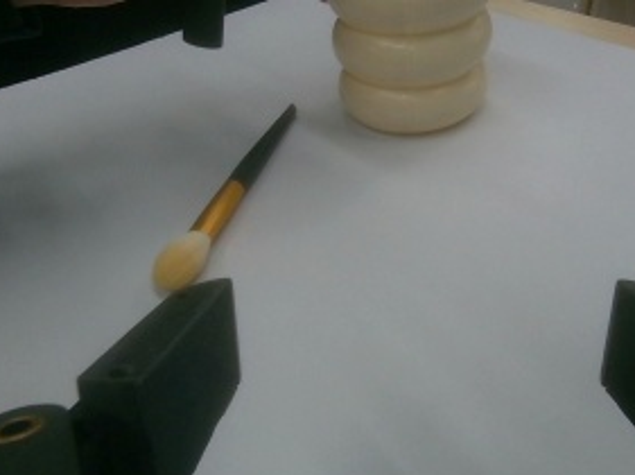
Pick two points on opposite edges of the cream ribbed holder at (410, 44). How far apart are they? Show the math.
True span ≈ 8.9 cm
Edge pixels: (342, 66), (482, 66)
Span in the image = 482 − 342 = 140 px
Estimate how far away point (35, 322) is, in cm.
23.8
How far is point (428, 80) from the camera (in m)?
0.297
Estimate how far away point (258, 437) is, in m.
0.188
